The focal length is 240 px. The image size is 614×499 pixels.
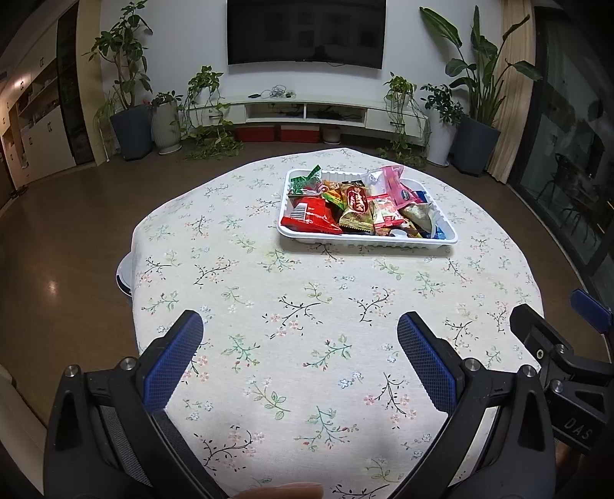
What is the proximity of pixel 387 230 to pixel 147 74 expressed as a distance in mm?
2772

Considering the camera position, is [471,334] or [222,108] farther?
[222,108]

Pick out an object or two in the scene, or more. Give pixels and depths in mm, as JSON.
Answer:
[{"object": "white plastic tray", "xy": [368, 240], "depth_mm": 339}, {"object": "red packet", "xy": [313, 219], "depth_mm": 344}, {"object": "pink packet", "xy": [395, 182], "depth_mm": 404}, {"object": "flowered cloth", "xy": [292, 307], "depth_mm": 291}]

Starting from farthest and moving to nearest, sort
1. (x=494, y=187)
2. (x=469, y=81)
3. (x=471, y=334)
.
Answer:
(x=494, y=187)
(x=469, y=81)
(x=471, y=334)

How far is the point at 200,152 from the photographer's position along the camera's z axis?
1.97 meters

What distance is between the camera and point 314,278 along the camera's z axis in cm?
32.6

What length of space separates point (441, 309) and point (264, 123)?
88.05 inches

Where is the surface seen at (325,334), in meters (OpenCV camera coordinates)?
(0.031, 0.103, 0.265)

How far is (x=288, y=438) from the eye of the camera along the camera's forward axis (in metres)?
0.17

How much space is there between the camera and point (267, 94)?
6.458 ft

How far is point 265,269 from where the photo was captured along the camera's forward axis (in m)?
0.33

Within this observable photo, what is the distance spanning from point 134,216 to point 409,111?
7.878 feet

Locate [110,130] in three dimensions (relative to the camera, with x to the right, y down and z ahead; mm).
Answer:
(-2105, -1292, 1770)

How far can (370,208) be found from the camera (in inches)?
15.04

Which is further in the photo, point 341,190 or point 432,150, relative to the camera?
point 432,150

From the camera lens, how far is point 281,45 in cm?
159.9

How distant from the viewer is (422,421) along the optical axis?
17.6 cm

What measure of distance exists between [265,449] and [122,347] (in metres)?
0.94
